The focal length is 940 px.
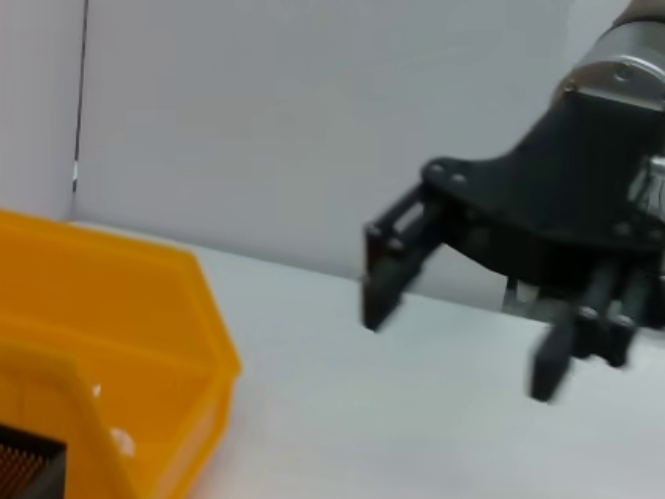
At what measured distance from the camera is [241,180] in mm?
821

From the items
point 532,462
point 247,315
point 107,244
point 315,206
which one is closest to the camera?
point 107,244

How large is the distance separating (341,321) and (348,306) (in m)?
0.032

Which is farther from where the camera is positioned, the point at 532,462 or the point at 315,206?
the point at 315,206

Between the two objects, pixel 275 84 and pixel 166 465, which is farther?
pixel 275 84

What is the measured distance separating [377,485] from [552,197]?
9.19 inches

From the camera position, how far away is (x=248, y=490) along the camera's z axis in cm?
51.0

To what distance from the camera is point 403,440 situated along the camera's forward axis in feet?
1.915

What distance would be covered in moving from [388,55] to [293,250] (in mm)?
190

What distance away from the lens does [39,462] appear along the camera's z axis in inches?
13.37

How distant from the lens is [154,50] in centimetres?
80.0

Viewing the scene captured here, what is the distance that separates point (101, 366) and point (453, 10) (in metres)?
0.405

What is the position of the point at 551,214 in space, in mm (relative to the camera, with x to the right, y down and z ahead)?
(81, -13, 360)

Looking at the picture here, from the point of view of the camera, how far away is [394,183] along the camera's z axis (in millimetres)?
795

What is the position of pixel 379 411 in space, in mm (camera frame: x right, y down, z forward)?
(29, 103, 611)

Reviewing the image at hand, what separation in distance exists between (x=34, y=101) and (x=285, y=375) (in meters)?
0.315

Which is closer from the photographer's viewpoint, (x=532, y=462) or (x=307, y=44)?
(x=532, y=462)

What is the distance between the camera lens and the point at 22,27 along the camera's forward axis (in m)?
0.706

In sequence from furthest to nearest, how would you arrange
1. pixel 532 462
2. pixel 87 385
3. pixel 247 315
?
pixel 247 315, pixel 532 462, pixel 87 385

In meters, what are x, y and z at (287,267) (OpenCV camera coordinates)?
(-0.039, 0.016, 0.822)

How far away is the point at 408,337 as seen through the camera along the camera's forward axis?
72.4 centimetres

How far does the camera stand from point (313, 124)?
0.793m

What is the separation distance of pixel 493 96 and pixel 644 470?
1.007ft
